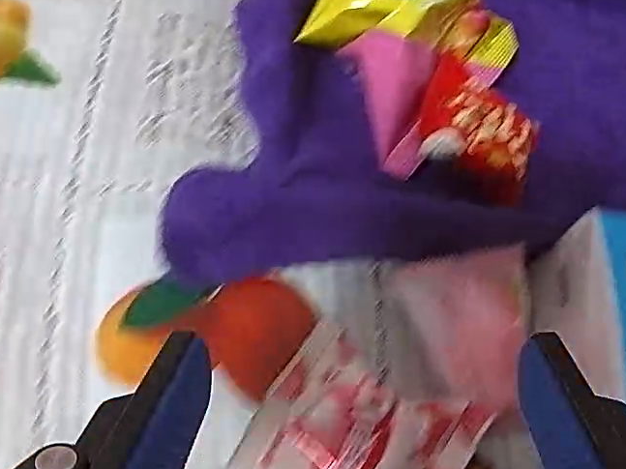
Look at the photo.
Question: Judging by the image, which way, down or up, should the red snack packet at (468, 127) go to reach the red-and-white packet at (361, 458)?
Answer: down

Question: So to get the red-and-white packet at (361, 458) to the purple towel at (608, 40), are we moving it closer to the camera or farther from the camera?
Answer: farther

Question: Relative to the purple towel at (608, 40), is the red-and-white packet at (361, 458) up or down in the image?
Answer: down

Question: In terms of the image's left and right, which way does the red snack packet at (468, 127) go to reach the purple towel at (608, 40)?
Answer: right

